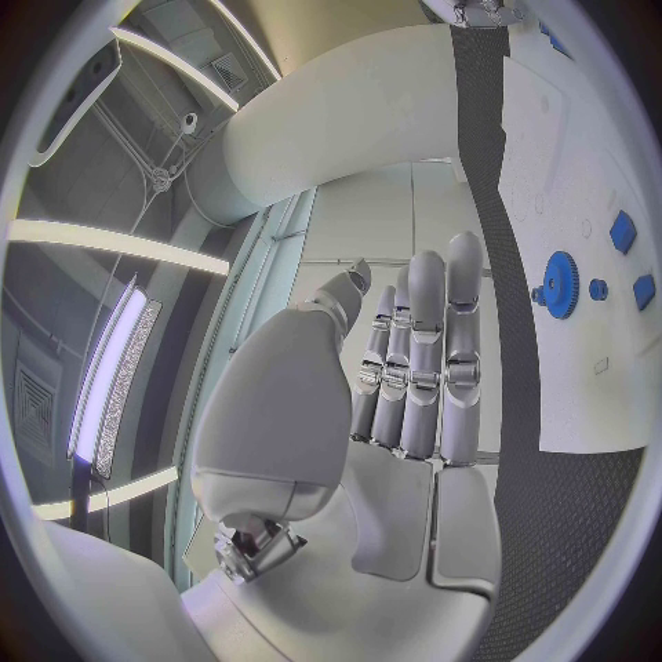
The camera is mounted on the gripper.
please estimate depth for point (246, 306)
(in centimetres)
181.7

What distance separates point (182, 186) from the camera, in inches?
51.7

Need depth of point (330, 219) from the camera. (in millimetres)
1563

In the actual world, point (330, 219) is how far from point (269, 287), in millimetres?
808

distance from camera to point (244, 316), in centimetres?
182.1

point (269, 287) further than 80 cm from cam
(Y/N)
Y

